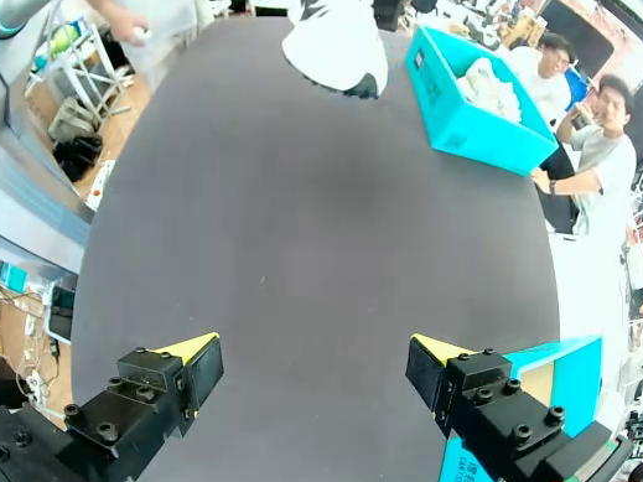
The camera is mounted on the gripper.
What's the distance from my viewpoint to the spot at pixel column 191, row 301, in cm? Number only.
33.0
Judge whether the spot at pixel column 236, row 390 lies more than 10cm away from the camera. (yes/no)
yes
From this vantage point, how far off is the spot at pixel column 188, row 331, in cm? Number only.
31.6
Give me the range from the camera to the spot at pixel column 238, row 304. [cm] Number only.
33.9
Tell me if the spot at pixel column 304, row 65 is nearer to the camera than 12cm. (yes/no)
no
